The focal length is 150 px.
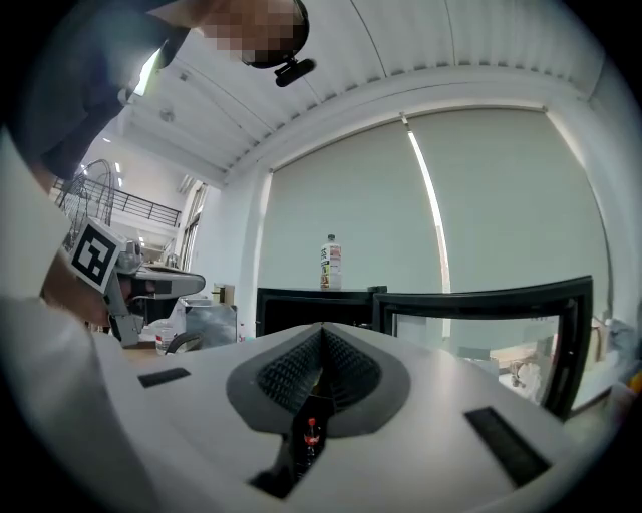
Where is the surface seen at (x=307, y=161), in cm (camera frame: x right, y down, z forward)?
(-19.0, -112.4, 173.8)

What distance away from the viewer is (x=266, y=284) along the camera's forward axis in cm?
165.1

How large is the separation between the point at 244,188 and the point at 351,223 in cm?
175.8

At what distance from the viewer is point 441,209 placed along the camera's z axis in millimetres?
911

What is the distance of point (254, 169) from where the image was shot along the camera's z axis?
6.646 ft

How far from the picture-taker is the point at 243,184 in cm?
207.6

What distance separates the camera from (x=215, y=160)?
7.131 feet

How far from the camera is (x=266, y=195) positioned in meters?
2.022

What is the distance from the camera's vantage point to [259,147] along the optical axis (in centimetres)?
192.4

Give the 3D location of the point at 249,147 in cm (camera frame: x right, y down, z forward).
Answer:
(-119.2, -168.1, 203.8)

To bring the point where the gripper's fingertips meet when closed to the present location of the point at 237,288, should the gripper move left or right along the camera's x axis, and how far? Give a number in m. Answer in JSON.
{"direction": "left", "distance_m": 0.969}

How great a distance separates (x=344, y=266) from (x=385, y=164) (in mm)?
985

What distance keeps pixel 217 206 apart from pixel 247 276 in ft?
5.900

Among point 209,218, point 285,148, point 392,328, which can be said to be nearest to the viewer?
point 392,328

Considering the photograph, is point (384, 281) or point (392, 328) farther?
point (384, 281)

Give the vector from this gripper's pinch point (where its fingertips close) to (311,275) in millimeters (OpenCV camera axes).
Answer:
(-94, 169, 1261)

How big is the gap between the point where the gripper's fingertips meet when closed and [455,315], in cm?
27.0

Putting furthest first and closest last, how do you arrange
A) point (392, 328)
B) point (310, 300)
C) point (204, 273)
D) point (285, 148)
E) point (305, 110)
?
point (204, 273)
point (285, 148)
point (305, 110)
point (310, 300)
point (392, 328)

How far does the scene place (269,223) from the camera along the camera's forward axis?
184.9 centimetres

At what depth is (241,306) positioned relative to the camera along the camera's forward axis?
5.035 feet

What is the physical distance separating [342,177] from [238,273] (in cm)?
155.1

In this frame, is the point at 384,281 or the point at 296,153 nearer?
the point at 384,281

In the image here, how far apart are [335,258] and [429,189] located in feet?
3.227

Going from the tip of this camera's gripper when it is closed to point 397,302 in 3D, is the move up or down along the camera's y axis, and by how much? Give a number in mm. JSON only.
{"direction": "down", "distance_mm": 62}

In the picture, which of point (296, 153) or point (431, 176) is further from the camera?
point (296, 153)

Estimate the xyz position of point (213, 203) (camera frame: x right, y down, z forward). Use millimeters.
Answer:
(-2282, -981, 2678)

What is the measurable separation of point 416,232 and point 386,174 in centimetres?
58.2
